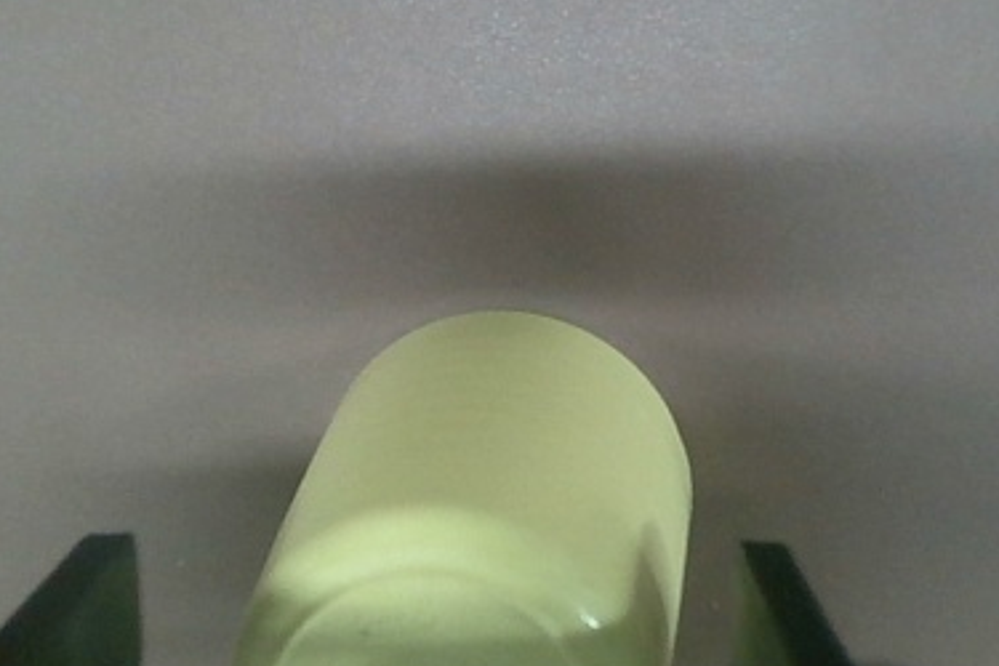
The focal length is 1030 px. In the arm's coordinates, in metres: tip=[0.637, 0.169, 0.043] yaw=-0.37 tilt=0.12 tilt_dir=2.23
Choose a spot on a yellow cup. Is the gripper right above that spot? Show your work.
Yellow cup: at (467, 587)
Spot straight below the gripper: (447, 568)
Gap right in the picture ~ 0.008 m
Gap up in the picture ~ 0.015 m
Picture right, in the arm's axes = (cos(yaw), sin(yaw)) = (cos(-0.37), sin(-0.37)) = (0.932, -0.362)
Picture up, in the arm's axes = (-sin(yaw), cos(yaw)) = (0.362, 0.932)
Move = gap right * picture right + gap up * picture up = 0.008 * (0.932, -0.362) + 0.015 * (0.362, 0.932) = (0.013, 0.011) m
New position = tip + move = (0.637, 0.169) + (0.013, 0.011) = (0.650, 0.180) m
Distance to move = sqrt(0.013**2 + 0.011**2) = 0.017 m
Lined up (within 0.02 m)? 0.017 < 0.02, so yes
